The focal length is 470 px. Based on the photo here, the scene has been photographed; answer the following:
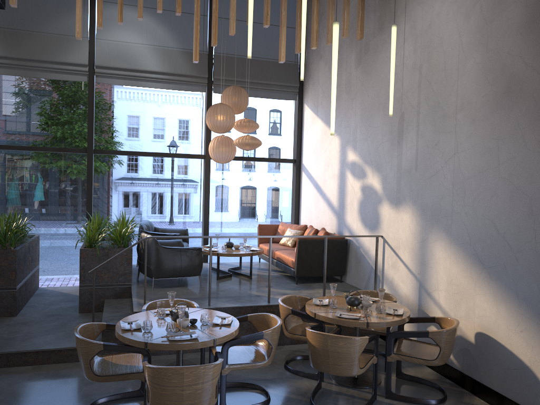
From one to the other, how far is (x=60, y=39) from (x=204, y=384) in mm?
6886

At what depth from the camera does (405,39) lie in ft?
19.5

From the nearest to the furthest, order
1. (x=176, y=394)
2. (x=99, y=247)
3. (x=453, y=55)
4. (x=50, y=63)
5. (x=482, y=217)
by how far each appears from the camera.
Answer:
(x=176, y=394) → (x=482, y=217) → (x=453, y=55) → (x=99, y=247) → (x=50, y=63)

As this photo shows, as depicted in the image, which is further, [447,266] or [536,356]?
[447,266]

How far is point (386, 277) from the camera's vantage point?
20.5ft

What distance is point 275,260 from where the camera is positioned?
802cm

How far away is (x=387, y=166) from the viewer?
248 inches

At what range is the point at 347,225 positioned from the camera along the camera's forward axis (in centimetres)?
736

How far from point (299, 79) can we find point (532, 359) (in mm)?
6662

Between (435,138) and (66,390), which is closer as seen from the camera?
(66,390)

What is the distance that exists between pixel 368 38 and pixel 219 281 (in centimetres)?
424

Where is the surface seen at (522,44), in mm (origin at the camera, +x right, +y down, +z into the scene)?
(2266, -1423, 4200)

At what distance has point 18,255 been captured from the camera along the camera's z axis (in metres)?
6.33

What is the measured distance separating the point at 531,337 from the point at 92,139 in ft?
23.3

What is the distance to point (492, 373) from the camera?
4469 millimetres

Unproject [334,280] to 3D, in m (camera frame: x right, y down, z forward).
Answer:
(1.04, 1.25, 7.53)

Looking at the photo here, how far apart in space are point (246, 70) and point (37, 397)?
6.51m

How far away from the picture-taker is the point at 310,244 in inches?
277

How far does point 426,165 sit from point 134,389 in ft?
13.1

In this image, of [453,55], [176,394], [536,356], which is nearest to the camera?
[176,394]

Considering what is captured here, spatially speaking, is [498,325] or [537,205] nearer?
[537,205]

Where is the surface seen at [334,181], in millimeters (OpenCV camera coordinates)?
(1084, -358, 7847)

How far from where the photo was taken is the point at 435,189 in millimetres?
5318
